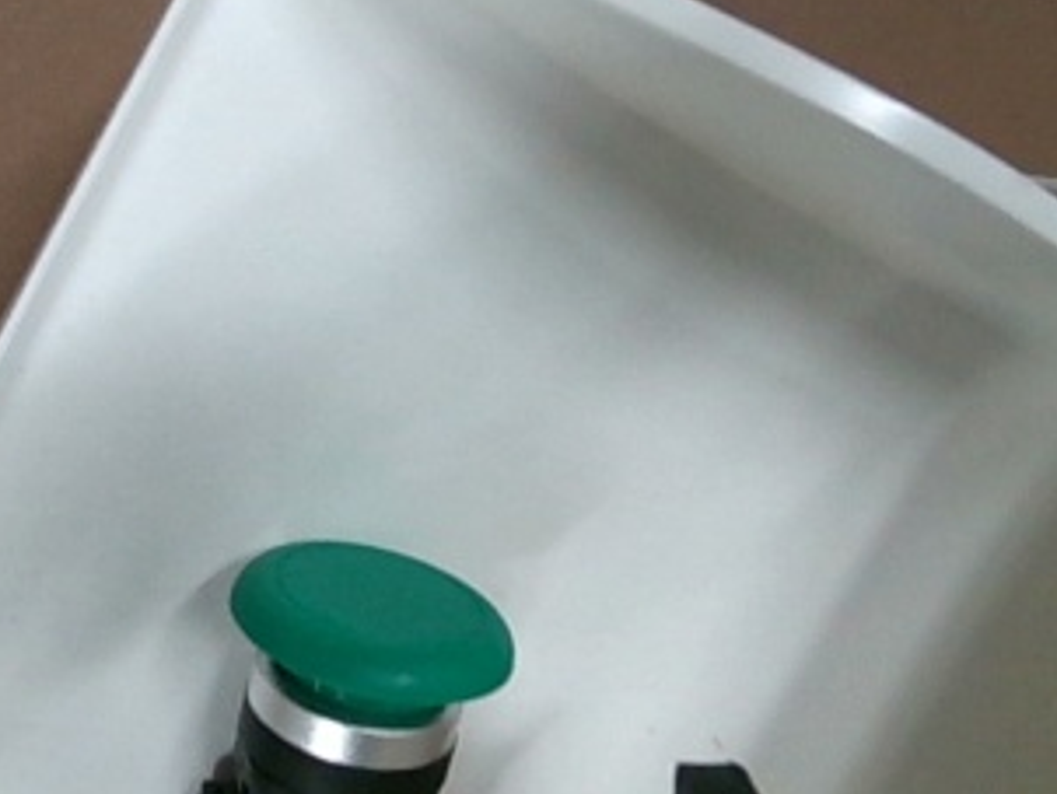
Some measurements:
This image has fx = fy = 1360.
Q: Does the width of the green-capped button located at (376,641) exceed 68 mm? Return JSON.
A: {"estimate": false}
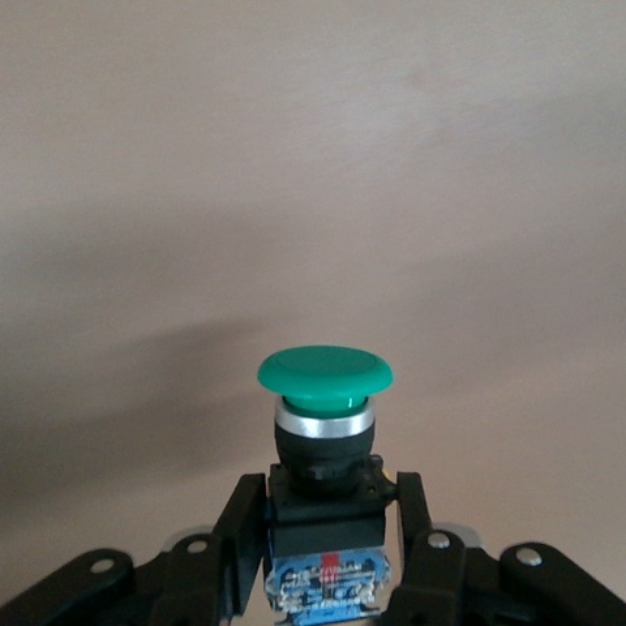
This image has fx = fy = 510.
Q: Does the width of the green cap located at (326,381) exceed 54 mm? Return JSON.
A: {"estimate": false}
